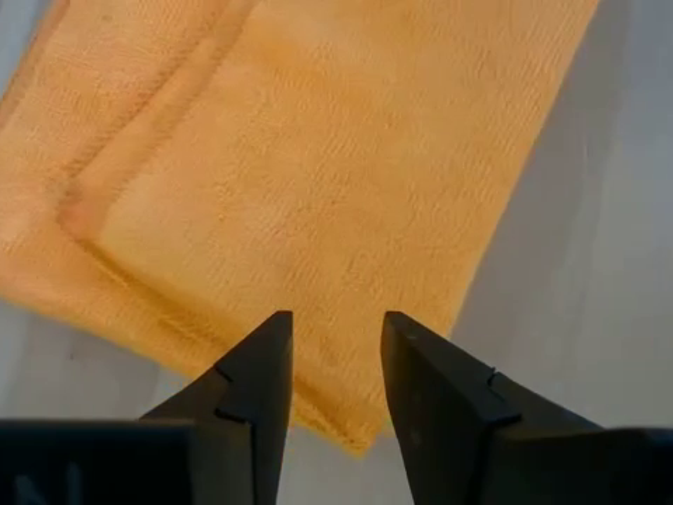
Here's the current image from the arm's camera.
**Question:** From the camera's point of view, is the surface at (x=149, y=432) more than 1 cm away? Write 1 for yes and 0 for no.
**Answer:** 1

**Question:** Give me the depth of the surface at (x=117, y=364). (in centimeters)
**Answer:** Estimated at 15.0 cm.

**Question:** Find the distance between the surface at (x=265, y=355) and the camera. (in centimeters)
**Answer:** 7.8 cm or so.

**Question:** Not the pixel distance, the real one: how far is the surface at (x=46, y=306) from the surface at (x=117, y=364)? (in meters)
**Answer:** About 0.031 m.

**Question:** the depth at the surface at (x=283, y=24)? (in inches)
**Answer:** I'd say 6.1 in.

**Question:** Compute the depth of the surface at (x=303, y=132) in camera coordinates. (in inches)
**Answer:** Close to 6.1 in.

